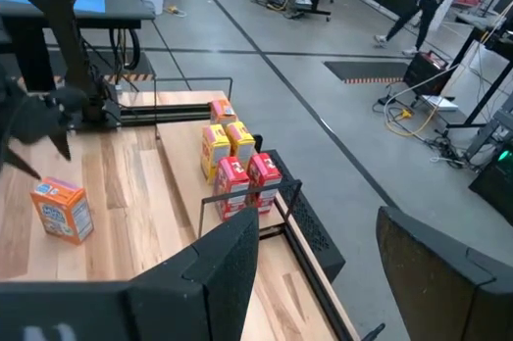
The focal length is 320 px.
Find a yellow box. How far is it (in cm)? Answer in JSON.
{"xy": [240, 138], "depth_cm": 71.1}
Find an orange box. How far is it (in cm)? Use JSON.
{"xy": [60, 199], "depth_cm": 53.8}
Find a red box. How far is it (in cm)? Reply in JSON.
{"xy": [264, 174], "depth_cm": 65.1}
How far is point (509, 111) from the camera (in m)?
2.534
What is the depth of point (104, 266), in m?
0.593
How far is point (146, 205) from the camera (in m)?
0.717
